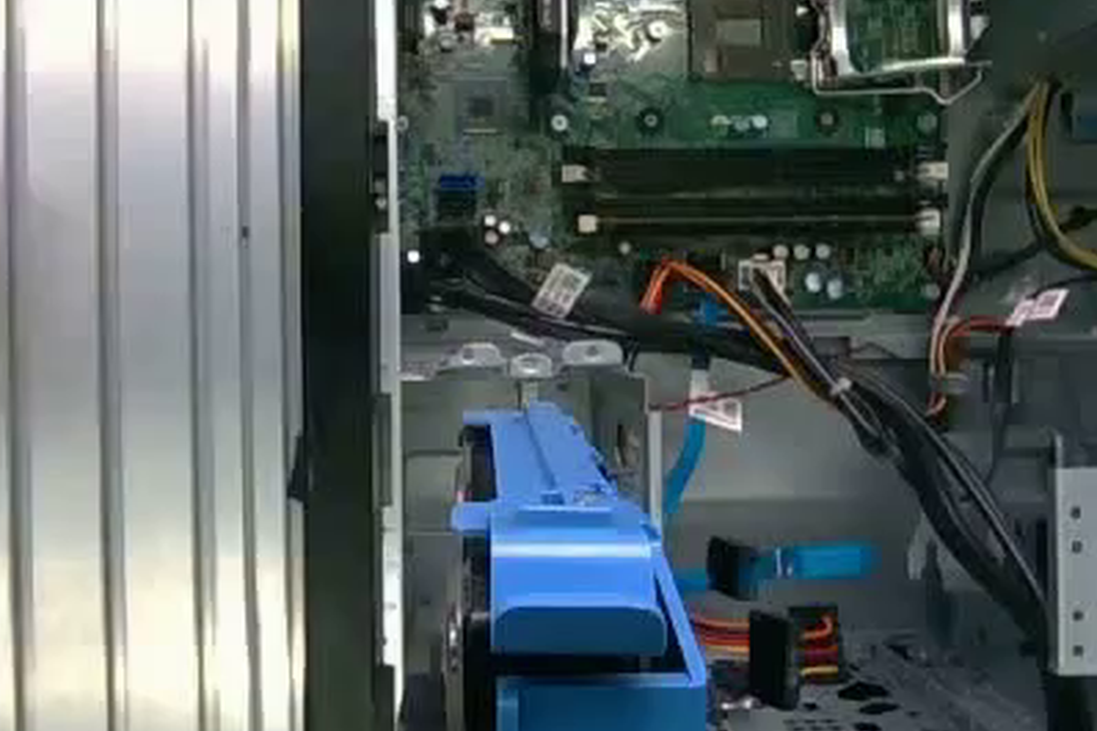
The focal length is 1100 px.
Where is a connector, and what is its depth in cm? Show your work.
Location: (775, 655)
Endpoints: (774, 613), (774, 704)
Size in pixels = 704 - 613 = 91 px
True size ≈ 2.5 cm
Distance = focal length · true size / size in pixels = 1100 · 2.5 / 91 = 30.2 cm
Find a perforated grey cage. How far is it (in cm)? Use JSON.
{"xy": [872, 721], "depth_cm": 39.8}
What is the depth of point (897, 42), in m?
0.465
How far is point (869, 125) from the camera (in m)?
0.466
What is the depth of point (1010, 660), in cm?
41.8
